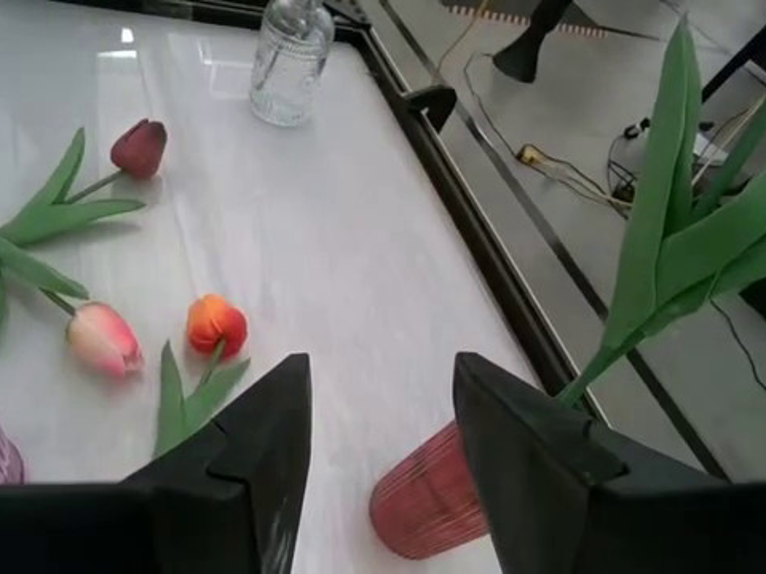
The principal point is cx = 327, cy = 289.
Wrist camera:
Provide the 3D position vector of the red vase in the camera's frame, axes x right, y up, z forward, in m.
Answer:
0.046, -0.112, 0.253
